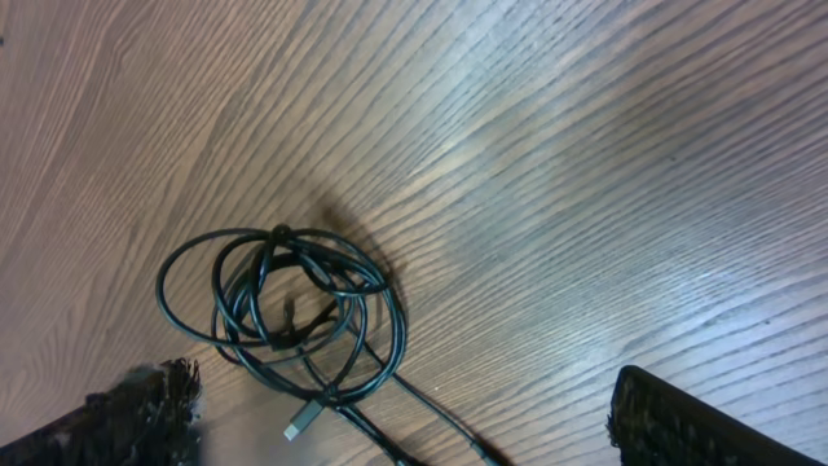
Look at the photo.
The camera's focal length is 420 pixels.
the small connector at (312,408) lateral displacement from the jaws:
left: 0.084 m
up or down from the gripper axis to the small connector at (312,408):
down
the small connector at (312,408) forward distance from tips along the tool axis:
0.186 m
